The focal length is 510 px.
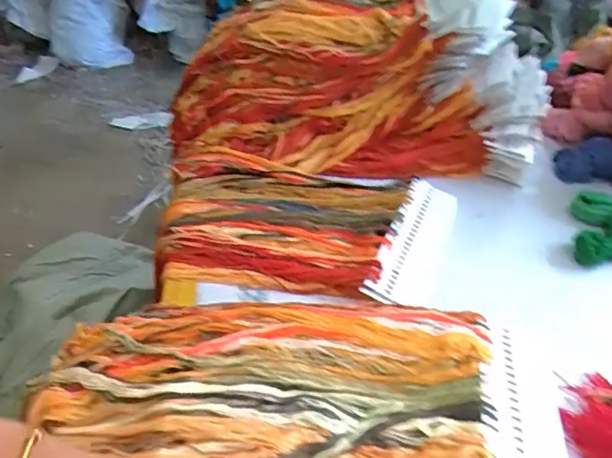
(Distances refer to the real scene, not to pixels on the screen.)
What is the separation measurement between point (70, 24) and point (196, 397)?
2473 millimetres

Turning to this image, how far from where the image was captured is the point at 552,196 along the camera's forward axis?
925mm

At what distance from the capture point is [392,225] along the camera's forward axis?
0.79 meters

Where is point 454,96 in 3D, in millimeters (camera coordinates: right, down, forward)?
(258, -230, 882)

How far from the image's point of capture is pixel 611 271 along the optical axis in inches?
30.99

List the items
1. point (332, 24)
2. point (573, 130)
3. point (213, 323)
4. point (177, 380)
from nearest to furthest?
1. point (177, 380)
2. point (213, 323)
3. point (332, 24)
4. point (573, 130)

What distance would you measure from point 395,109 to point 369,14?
0.17 m

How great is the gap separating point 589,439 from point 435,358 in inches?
8.61

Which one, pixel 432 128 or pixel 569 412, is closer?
pixel 569 412

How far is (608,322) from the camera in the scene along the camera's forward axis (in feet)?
2.42

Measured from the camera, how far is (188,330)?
536 millimetres

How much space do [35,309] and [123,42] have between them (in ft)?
5.44

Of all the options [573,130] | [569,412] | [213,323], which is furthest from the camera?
[573,130]

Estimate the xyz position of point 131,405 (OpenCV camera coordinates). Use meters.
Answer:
(-0.163, 0.166, 0.476)

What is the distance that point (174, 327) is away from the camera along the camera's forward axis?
538mm

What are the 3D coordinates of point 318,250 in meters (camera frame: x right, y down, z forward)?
(0.018, 0.033, 0.764)

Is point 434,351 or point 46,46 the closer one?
point 434,351

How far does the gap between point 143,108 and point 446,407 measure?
204.1cm

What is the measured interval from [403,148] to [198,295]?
1.498 feet

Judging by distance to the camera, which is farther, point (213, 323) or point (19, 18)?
point (19, 18)

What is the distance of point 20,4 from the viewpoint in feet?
7.39

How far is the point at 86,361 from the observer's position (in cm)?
53.8

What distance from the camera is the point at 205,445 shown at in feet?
1.47
